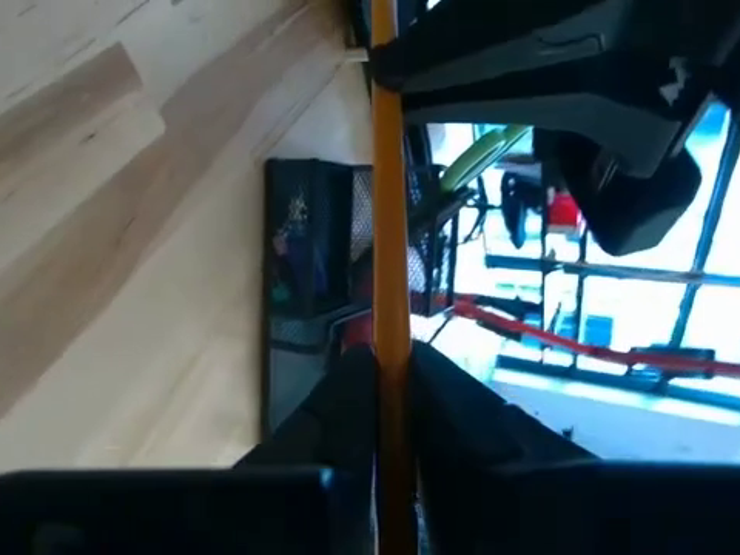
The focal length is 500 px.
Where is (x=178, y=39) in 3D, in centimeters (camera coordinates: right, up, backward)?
(-9.6, 11.9, -24.5)

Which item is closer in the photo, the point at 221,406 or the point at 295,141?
the point at 221,406

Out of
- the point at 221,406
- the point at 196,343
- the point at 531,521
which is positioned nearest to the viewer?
the point at 531,521

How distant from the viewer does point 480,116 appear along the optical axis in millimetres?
148

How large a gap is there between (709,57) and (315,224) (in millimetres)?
241

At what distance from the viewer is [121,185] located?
0.224 m

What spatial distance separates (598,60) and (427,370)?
0.101m

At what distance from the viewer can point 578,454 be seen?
0.064 m

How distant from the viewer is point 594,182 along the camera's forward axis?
0.561 ft

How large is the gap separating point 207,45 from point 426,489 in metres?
0.259

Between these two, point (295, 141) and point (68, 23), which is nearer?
point (68, 23)

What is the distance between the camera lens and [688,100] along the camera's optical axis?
13.4 cm

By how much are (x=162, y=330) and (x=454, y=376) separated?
21.0 centimetres

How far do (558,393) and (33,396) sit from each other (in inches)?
162.91

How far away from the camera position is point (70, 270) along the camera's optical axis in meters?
0.206

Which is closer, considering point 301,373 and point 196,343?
point 196,343

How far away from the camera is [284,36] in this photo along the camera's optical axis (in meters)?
0.323

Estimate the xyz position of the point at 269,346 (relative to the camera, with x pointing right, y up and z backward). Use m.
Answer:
(-0.069, -0.047, -0.339)

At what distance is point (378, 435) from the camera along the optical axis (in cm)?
8.8

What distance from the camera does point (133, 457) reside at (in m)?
0.248

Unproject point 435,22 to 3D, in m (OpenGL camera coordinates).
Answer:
(0.017, 0.066, -0.130)

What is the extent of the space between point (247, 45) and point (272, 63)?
0.025 m

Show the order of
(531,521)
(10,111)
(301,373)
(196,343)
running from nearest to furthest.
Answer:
(531,521) → (10,111) → (196,343) → (301,373)
